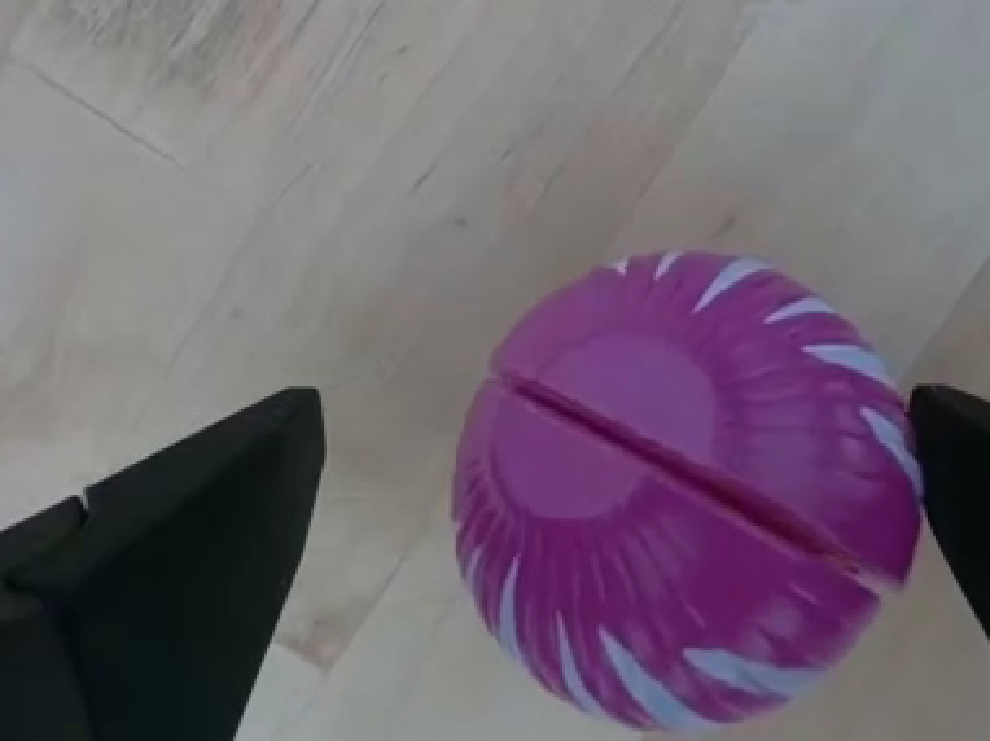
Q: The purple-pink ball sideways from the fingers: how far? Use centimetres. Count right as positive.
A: +0.5
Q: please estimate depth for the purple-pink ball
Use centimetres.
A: 8.9
